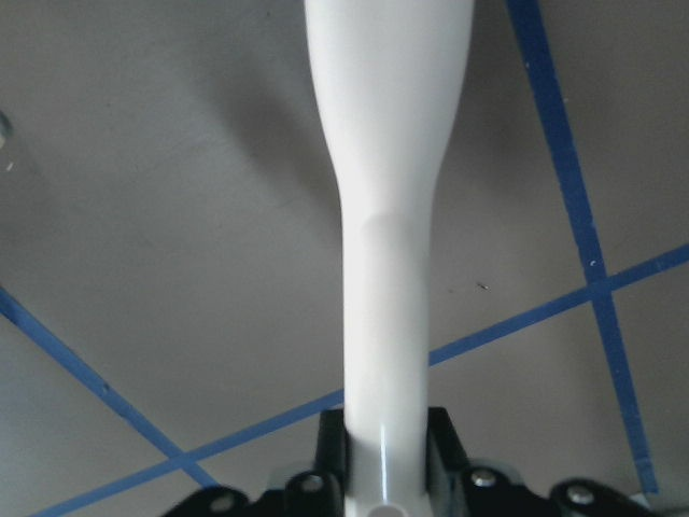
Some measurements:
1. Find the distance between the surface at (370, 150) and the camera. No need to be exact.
5 in.
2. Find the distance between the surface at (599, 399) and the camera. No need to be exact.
11 in.
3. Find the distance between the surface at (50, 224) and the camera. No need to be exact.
8 in.
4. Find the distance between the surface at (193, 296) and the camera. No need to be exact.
9 in.
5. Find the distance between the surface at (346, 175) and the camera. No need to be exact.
5 in.
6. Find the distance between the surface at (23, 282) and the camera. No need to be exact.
8 in.
